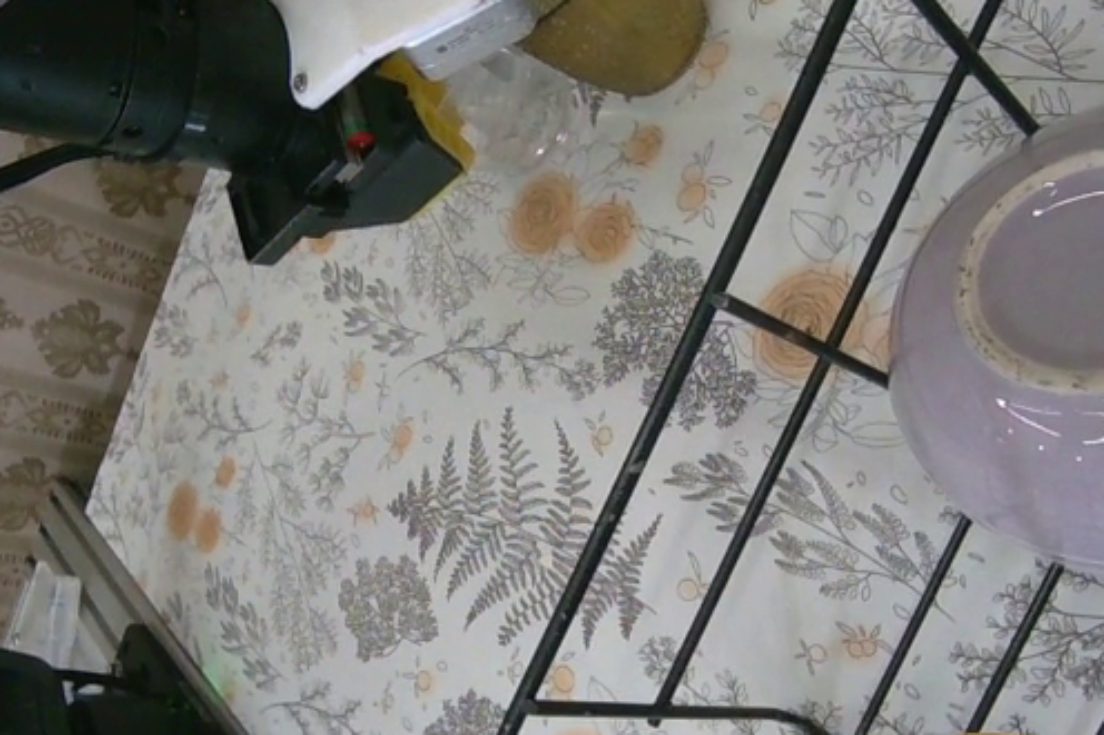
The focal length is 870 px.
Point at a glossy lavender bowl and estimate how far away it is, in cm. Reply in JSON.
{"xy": [1045, 386], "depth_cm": 17.3}
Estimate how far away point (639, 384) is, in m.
0.35
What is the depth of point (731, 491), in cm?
31.6
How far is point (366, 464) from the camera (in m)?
0.46
